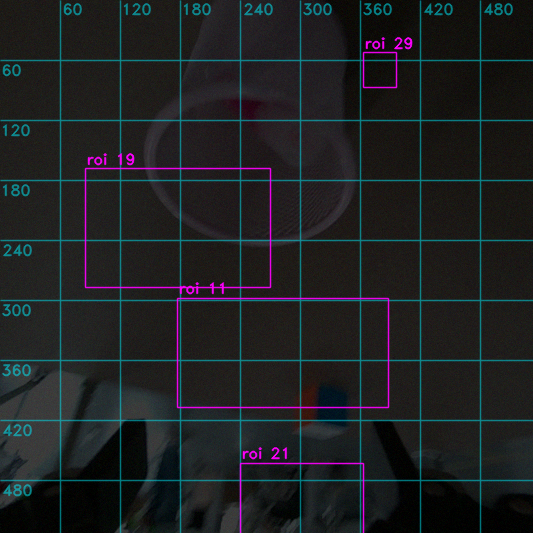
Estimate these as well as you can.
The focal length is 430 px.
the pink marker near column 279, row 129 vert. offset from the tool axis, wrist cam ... up: 12.5 centimeters
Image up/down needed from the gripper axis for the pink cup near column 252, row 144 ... up
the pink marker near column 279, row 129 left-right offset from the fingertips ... right: 0.6 centimeters
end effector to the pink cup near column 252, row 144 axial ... 8.7 centimeters
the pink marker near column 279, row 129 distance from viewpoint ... 20.3 centimeters
